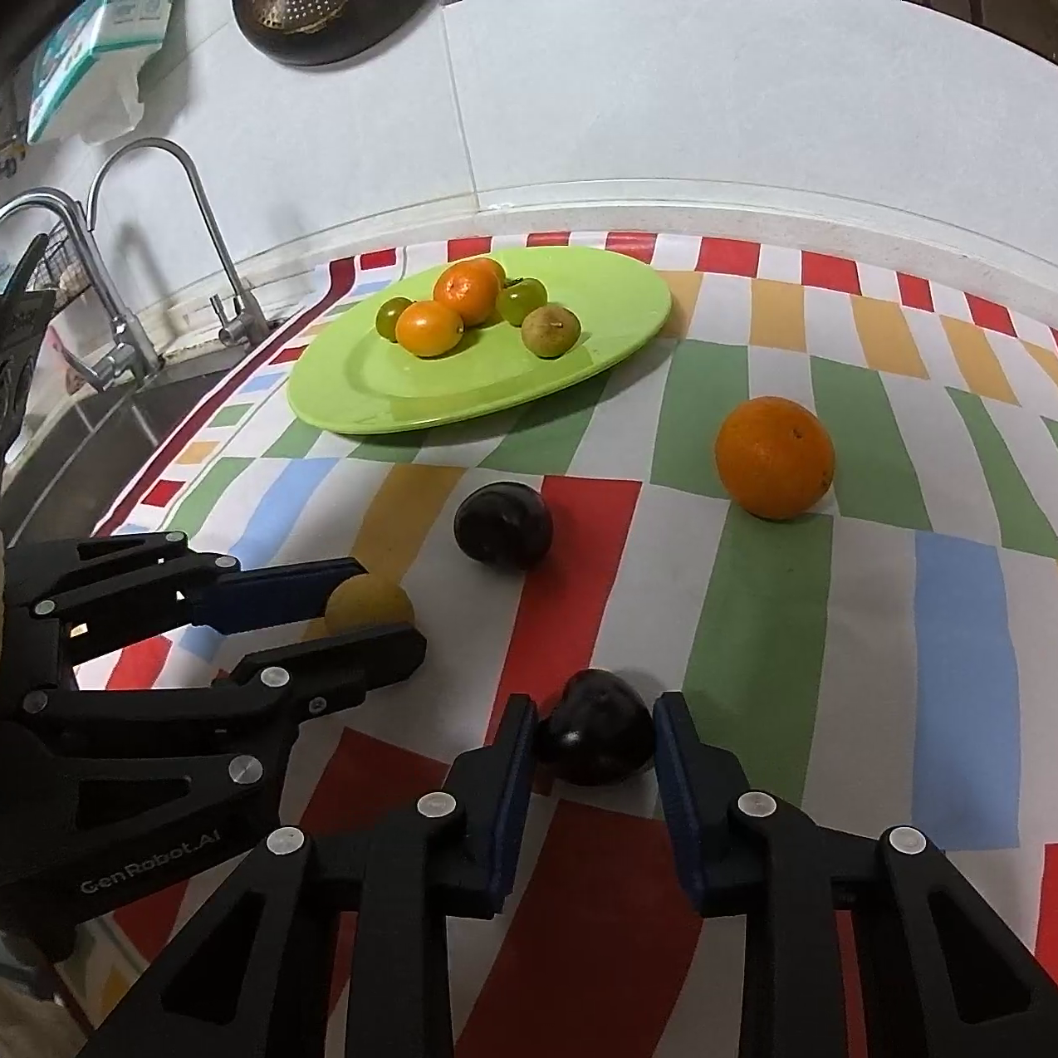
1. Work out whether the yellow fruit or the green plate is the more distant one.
The green plate
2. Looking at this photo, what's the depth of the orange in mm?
Approximately 146 millimeters
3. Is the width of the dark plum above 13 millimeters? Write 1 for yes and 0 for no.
1
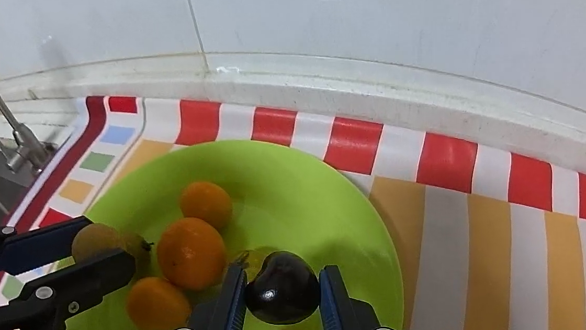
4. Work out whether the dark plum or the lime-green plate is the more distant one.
The lime-green plate
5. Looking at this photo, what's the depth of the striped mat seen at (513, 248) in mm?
Approximately 173 millimeters
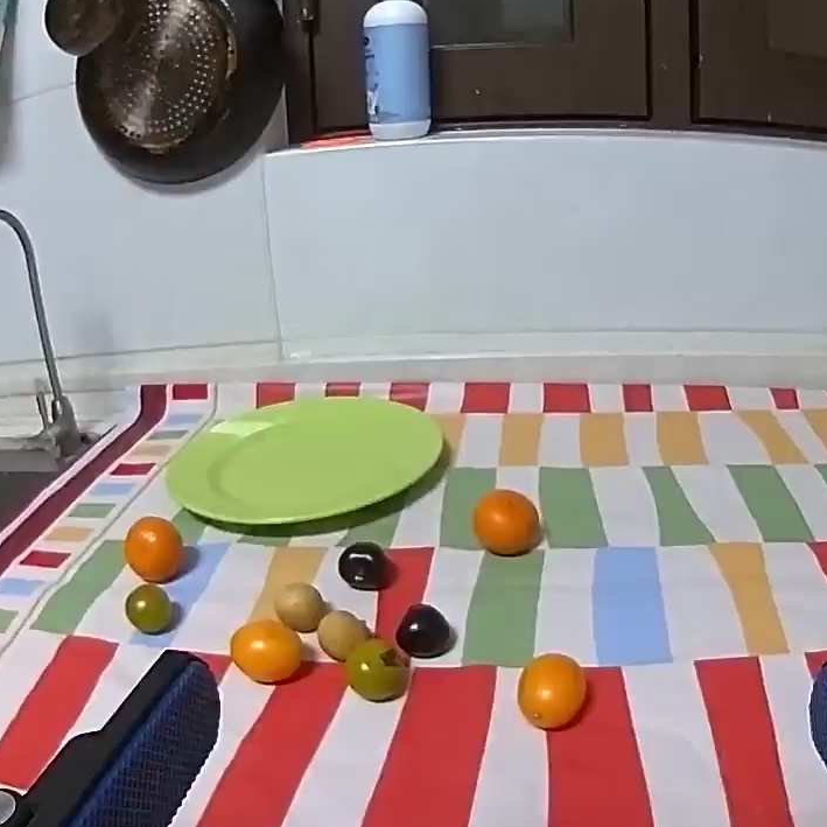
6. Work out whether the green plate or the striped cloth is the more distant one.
The green plate
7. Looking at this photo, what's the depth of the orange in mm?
Approximately 303 millimeters
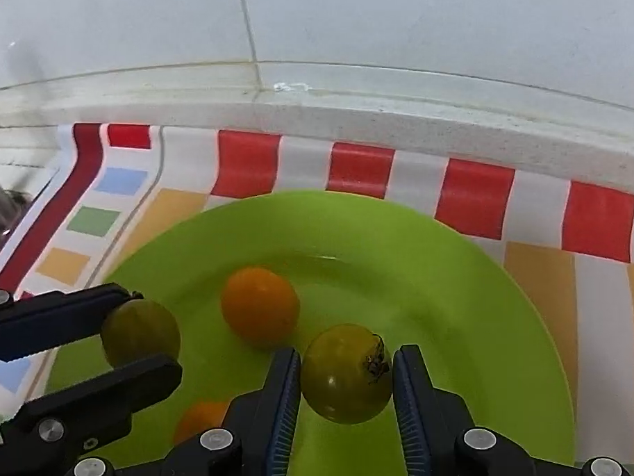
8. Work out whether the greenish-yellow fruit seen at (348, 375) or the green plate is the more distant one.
The green plate
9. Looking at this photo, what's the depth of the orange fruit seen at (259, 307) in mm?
Approximately 164 millimeters
